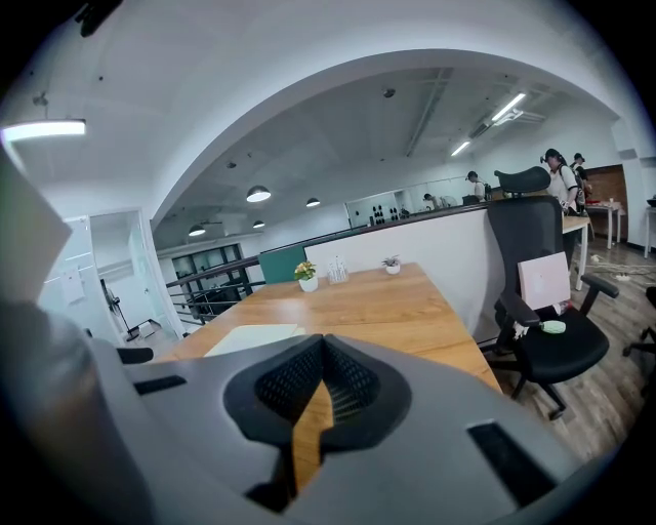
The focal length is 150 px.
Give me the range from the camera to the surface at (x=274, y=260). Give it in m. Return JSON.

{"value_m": 1.067}

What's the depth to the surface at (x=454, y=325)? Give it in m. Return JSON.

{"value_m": 0.279}

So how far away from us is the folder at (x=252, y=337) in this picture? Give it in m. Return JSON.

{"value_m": 0.311}

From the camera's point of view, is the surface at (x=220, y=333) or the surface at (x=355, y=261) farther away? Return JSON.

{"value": "surface at (x=355, y=261)"}

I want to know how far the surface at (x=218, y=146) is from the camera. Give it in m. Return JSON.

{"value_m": 1.108}

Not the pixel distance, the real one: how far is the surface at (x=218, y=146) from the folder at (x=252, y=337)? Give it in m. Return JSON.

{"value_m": 1.735}

